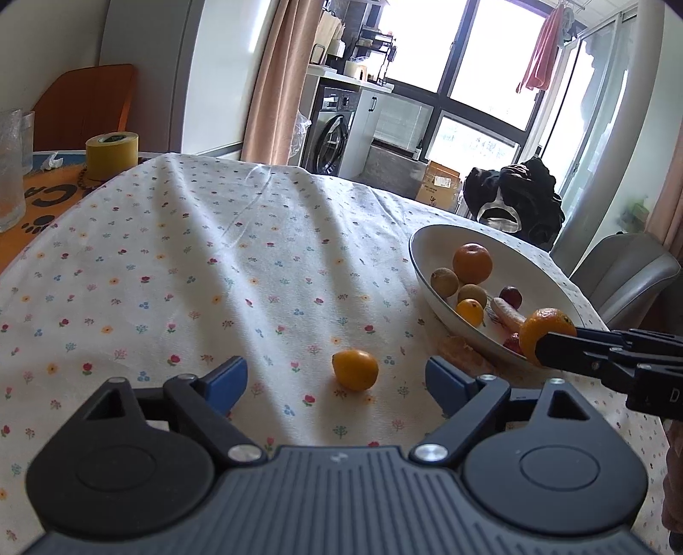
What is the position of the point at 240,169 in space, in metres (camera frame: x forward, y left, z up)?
(0.422, 0.140, 0.166)

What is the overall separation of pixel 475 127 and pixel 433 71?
61.0cm

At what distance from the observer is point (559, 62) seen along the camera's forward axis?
1327mm

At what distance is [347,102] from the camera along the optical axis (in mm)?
1721

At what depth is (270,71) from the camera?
3.062 feet

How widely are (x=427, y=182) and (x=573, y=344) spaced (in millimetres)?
2404

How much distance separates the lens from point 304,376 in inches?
7.28

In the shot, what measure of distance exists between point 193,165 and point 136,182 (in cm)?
11.2

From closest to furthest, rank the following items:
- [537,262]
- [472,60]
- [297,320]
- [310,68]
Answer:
[297,320] → [537,262] → [310,68] → [472,60]

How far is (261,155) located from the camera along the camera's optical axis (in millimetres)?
1126

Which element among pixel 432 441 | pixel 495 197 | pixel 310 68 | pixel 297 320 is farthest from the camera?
pixel 310 68

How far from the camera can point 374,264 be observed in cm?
30.5

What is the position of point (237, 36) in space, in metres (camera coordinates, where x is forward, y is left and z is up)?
(0.720, 0.311, 0.765)

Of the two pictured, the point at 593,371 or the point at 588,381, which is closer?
the point at 593,371

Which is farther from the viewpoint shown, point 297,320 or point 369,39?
point 369,39

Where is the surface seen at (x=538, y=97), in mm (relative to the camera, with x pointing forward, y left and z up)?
(1848, -1626, 1516)

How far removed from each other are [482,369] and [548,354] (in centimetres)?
5.5

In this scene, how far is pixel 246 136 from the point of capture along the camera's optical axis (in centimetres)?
104.7

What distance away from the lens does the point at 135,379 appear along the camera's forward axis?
0.146 meters

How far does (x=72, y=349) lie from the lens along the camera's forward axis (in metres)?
0.141

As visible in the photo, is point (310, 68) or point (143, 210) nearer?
point (143, 210)

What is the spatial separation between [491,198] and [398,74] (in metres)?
1.939

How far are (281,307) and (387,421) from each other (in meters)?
0.109
